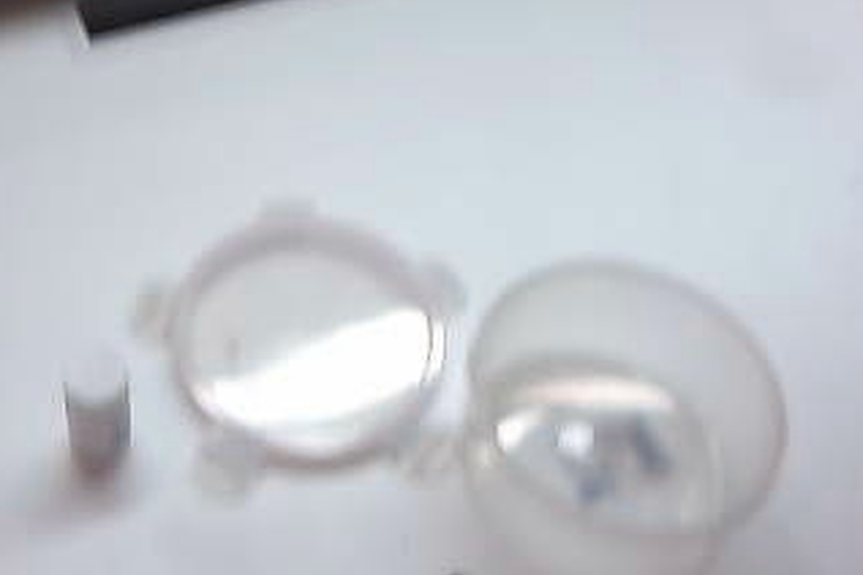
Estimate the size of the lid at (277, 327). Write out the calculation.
Physical span ≈ 15.7 cm
Edge pixels: (187, 280), (426, 405)
Span in the image = √((426 − 187)² + (405 − 280)²) = 270 px
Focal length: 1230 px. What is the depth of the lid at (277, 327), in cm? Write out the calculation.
Depth = focal length × physical span ÷ span in the image = 1230 × 15.7 ÷ 270 = 71.5 cm
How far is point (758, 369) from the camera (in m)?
0.619
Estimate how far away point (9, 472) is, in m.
0.649
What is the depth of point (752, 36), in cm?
90.4
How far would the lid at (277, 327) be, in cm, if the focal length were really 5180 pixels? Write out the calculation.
Depth = focal length × physical span ÷ span in the image = 5180 × 15.7 ÷ 270 = 301.2 cm
